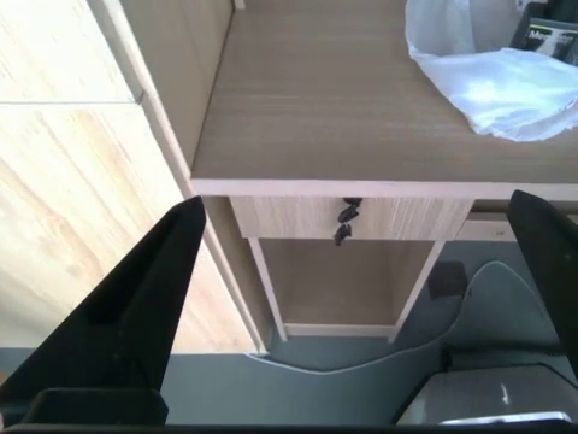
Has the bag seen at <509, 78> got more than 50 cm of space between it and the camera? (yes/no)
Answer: No.
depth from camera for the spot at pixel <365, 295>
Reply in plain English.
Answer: Roughly 93.7 cm.
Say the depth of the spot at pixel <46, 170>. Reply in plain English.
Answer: 39.8 cm.
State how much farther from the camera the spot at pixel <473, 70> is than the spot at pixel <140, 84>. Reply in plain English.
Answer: That's about 7.4 cm.
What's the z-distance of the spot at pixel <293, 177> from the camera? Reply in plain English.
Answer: Somewhere near 41.3 cm.
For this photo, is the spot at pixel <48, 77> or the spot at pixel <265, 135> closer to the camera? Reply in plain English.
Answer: It's the spot at pixel <48, 77>.
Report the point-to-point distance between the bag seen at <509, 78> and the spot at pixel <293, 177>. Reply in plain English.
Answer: Straight line: 23.8 cm.
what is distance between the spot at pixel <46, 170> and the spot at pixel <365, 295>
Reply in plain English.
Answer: approx 71.6 cm
